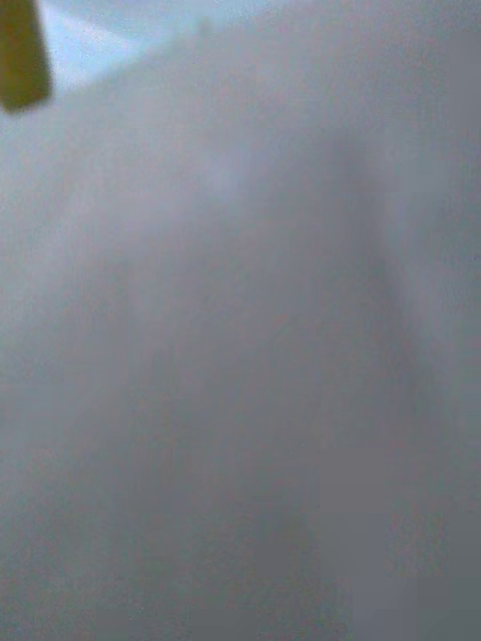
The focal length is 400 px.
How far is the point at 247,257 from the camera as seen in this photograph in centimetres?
10.1

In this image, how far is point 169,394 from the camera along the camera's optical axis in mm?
104

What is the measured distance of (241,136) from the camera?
0.329 feet

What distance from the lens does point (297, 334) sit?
0.10 metres

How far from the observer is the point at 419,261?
98mm

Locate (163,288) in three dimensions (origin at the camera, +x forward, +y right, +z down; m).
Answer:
(0.103, -0.019, -0.009)

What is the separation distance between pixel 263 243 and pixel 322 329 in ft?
0.09

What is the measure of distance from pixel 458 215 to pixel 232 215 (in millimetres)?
56

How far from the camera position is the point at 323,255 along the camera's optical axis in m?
0.10

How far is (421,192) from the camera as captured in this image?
97 millimetres

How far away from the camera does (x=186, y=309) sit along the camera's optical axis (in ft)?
0.34

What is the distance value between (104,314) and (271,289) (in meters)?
0.04

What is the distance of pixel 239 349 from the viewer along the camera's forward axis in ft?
0.33

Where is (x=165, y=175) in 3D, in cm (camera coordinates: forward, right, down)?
(10.2, -1.8, -3.8)

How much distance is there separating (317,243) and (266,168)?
0.076 ft

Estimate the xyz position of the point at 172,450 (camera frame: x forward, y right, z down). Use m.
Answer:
(0.104, -0.016, 0.034)

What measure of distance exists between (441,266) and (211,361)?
0.205 ft

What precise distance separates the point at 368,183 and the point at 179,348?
0.06m
